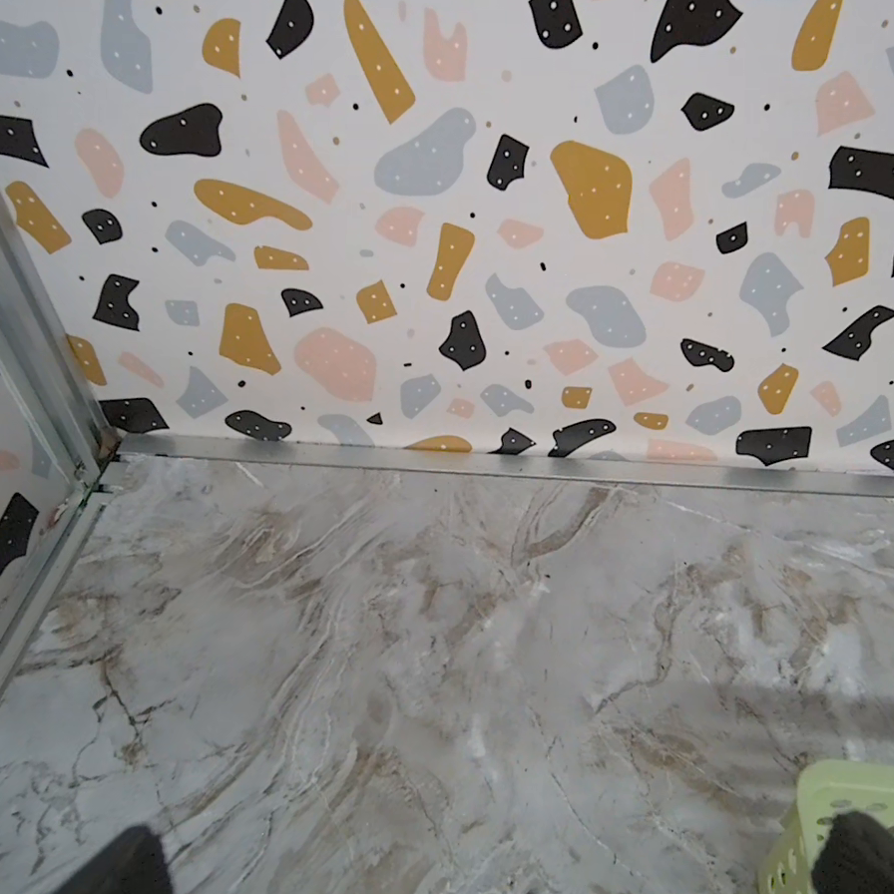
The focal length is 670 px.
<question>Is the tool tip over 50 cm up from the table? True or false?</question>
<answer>false</answer>
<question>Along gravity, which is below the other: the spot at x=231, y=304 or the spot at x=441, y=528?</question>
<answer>spot at x=441, y=528</answer>
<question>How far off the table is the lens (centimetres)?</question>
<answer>35.1</answer>
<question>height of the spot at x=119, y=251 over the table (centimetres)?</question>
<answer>13.2</answer>
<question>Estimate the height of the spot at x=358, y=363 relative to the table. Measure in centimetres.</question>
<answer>5.9</answer>
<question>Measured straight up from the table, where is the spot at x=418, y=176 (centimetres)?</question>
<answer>18.4</answer>
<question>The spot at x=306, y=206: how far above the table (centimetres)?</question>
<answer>16.5</answer>
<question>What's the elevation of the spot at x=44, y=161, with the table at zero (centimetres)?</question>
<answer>18.3</answer>
